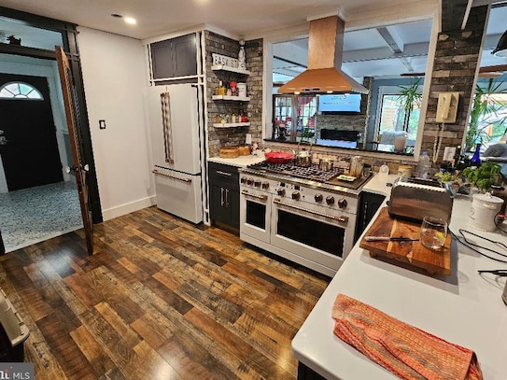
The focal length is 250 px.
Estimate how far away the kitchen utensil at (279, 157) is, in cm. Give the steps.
Opposite edges: (264, 157), (294, 157)
Actual span ~ 33.7 cm
Span in pixels = 294 - 264 = 30 px
Depth = focal length * actual span / span in pixels = 250 * 33.7 / 30 = 280.8 cm
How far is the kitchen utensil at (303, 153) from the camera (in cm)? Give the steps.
Opposite edges: (308, 144), (308, 166)
Actual span ~ 26.5 cm
Span in pixels = 166 - 144 = 22 px
Depth = focal length * actual span / span in pixels = 250 * 26.5 / 22 = 301.1 cm
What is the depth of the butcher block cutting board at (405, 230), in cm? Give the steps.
Opposite edges: (360, 239), (452, 272)
Actual span ~ 42.8 cm
Span in pixels = sqrt((452 - 360)**2 + (272 - 239)**2) = 98 px
Depth = focal length * actual span / span in pixels = 250 * 42.8 / 98 = 109.2 cm
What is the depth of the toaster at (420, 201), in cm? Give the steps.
Opposite edges: (387, 201), (453, 201)
Actual span ~ 35.8 cm
Span in pixels = 453 - 387 = 66 px
Depth = focal length * actual span / span in pixels = 250 * 35.8 / 66 = 135.6 cm
